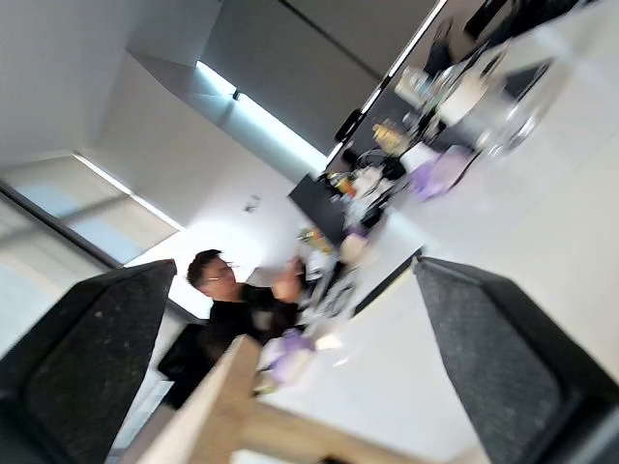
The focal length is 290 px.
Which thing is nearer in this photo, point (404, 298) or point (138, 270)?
point (138, 270)

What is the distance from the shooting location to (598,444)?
42mm

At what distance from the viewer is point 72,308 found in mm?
61

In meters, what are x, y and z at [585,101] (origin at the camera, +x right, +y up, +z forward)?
(0.419, 0.217, 0.427)

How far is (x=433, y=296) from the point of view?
0.286 feet

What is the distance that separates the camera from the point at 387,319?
0.531m

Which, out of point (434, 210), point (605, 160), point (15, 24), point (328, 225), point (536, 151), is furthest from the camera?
point (15, 24)

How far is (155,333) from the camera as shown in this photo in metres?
0.086

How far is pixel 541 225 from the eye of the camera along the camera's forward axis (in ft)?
1.184

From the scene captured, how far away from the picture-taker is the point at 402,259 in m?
0.632

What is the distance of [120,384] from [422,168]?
709 millimetres

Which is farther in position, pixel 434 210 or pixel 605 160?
pixel 434 210

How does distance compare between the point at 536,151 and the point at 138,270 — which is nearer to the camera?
the point at 138,270

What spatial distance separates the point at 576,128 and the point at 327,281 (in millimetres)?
669

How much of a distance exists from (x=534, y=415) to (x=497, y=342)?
0.014 metres

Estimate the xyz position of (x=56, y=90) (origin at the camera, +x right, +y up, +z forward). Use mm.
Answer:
(-1554, 1003, 1836)

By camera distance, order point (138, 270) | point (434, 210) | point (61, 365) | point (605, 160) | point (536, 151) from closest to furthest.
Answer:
point (61, 365) < point (138, 270) < point (605, 160) < point (536, 151) < point (434, 210)

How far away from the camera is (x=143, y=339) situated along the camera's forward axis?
0.080 metres

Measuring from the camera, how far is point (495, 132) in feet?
1.730

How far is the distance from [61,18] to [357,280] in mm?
2139

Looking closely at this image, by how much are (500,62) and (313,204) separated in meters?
0.719

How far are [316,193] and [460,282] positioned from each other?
88.9 cm

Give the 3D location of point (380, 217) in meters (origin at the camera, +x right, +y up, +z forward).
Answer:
(0.259, 0.102, 0.972)
